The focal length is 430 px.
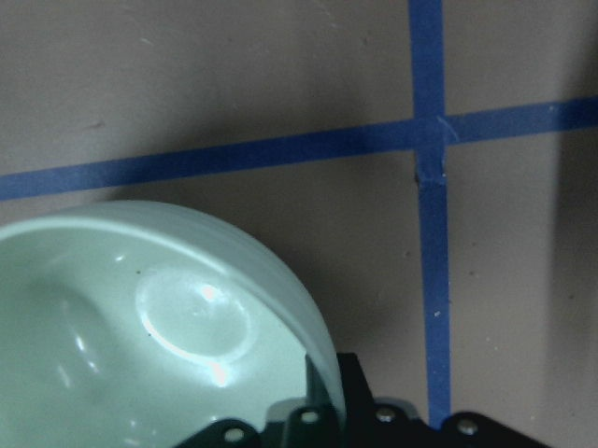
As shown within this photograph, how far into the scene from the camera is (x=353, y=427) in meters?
0.11

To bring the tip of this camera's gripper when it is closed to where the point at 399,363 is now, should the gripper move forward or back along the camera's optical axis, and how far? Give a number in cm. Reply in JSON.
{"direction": "forward", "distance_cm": 2.6}

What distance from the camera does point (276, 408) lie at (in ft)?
0.40

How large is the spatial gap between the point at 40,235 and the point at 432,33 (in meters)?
0.14

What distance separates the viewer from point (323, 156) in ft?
0.50

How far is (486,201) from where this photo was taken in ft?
0.51

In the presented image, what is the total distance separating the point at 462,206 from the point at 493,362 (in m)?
0.07

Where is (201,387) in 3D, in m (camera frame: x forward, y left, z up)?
(0.180, 0.041, -0.068)

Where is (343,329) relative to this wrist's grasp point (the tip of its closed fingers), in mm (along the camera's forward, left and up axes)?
(22, -6, 14)

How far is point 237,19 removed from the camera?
0.14 metres

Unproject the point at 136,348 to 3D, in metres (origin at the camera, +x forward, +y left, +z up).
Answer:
(0.179, 0.067, -0.051)

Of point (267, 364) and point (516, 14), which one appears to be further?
point (267, 364)

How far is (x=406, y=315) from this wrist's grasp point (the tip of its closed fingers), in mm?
41

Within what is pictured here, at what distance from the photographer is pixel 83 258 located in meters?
0.16

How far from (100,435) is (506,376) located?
0.17 metres

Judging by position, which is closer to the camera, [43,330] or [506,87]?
[506,87]

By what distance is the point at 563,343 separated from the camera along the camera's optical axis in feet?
0.58

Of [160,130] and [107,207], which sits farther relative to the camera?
[160,130]

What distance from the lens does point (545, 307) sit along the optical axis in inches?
6.68

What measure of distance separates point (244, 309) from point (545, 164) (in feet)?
0.39

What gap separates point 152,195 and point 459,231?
0.12 m

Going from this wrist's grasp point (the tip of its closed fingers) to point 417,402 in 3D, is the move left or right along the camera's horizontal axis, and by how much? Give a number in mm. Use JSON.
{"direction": "right", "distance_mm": 41}

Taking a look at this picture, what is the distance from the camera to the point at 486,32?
13.2 cm

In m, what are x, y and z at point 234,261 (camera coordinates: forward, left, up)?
(0.120, 0.018, -0.010)

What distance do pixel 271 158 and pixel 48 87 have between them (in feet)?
0.27
